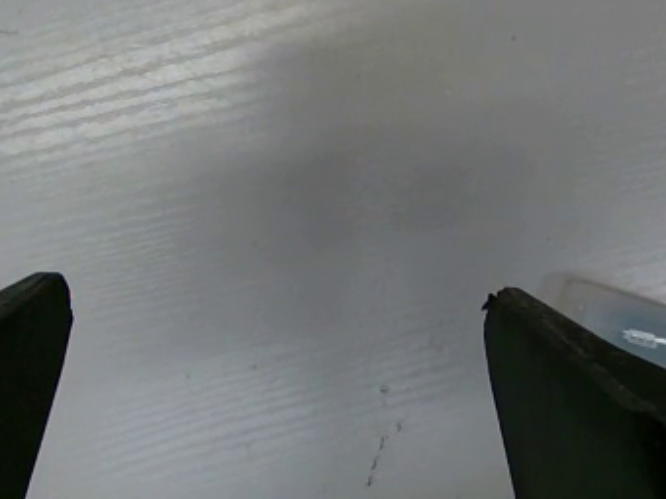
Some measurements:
<question>Which is the more distant of the spot at pixel (655,394) and the spot at pixel (267,173)?</question>
<answer>spot at pixel (267,173)</answer>
<question>Compared with the spot at pixel (104,413), is the spot at pixel (549,337) closer to the camera? True or false?</question>
<answer>True</answer>
<question>What is the Euclidean distance between the spot at pixel (655,394) and the spot at pixel (516,92) (centimetres)? No need to be exact. Number only.</question>
<answer>19</answer>
<question>From the camera, how far is the spot at pixel (67,216) (centimetres)? No need to be exact. Number only.</question>
<answer>26</answer>
<question>From the camera, how far is the spot at pixel (279,73) (centimetres)? No need to be exact. Number only.</question>
<answer>26</answer>
<question>Tell me how far into the scene the spot at pixel (516,92) sits, measured from the camera. I need it in centimetres. No need to be exact. Number only.</question>
<answer>26</answer>
